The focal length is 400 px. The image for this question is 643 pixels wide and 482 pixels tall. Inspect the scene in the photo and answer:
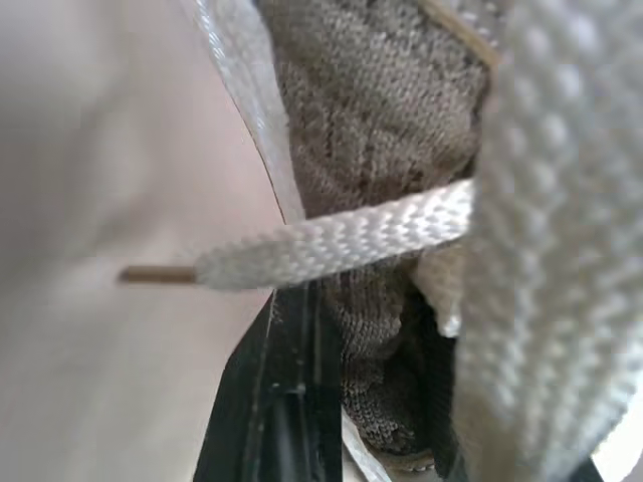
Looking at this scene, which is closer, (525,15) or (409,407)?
(525,15)

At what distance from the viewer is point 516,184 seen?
50mm

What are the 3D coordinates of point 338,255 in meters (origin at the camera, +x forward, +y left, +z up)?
(0.059, -0.002, -0.002)

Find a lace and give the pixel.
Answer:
[332, 242]

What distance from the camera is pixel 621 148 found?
4.7 centimetres

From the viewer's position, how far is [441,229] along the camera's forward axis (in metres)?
0.061

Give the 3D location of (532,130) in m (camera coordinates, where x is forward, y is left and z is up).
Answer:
(0.048, -0.026, 0.014)

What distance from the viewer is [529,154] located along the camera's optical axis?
0.160 feet

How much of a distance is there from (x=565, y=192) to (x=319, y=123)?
0.035 meters

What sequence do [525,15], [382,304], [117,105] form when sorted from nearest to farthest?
1. [525,15]
2. [382,304]
3. [117,105]

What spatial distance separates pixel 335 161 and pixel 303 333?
0.094 feet

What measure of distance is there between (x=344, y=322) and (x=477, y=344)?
0.023 m

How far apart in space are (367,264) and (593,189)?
0.032 metres

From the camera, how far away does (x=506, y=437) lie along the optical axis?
0.060 meters

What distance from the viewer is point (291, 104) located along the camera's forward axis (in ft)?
0.211

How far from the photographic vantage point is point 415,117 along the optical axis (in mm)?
58

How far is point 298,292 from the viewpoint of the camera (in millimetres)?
69

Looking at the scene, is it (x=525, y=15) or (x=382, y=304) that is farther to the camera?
(x=382, y=304)
